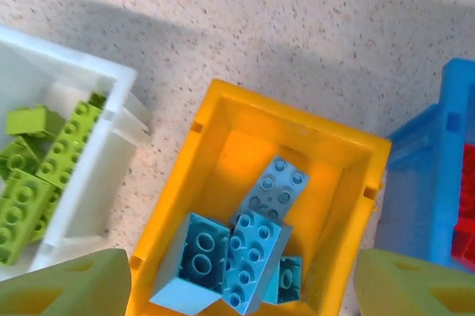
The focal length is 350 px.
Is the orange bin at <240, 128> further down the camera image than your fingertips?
no
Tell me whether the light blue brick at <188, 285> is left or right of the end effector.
left
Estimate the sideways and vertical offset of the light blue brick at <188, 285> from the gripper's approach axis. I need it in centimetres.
3.0 left and 9.6 down
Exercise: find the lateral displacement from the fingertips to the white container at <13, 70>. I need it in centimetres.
17.3 left
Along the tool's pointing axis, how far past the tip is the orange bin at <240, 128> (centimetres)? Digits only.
19.0
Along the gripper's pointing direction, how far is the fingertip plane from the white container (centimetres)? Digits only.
19.3
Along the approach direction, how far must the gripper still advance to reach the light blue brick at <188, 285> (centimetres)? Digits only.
7.6
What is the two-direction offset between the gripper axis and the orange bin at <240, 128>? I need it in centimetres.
0.1 right and 4.8 down
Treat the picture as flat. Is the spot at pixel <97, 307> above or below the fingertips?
below
